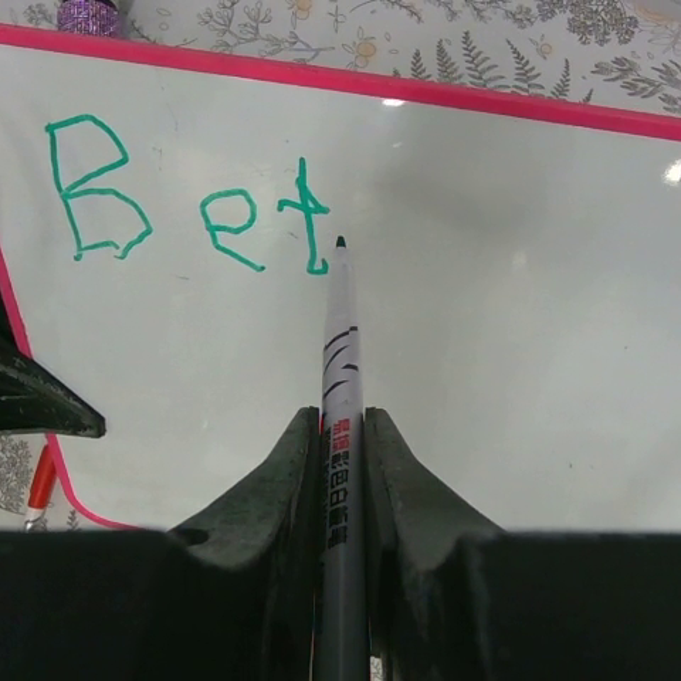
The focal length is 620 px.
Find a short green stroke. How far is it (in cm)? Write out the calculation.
Pixel: (71, 190)
Edge pixels: (79, 115), (117, 257)
Size in pixels = √((117 - 79)² + (257 - 115)²) = 147 px
Real size ≈ 5.7 cm
Distance from the camera = focal length · real size / size in pixels = 620 · 5.7 / 147 = 24.0 cm
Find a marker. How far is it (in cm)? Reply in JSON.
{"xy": [342, 653], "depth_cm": 8.7}
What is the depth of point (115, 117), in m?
0.221
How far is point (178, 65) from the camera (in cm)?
20.6
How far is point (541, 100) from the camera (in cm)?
19.1
